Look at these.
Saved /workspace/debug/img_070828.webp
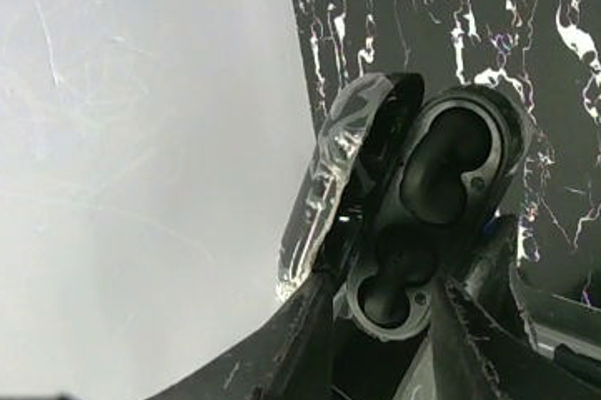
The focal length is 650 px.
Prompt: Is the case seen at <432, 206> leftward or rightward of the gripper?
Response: Right

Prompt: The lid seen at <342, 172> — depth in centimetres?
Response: 14.0 cm

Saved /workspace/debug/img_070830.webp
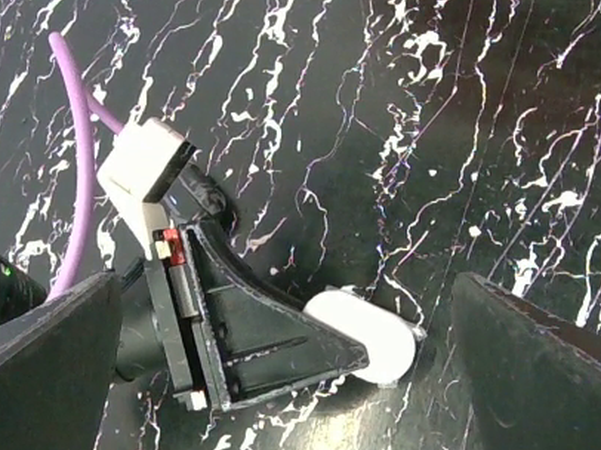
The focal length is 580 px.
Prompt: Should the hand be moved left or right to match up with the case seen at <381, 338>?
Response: Right

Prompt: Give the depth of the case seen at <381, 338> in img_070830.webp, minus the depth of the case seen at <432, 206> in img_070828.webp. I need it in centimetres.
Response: 17.5 cm

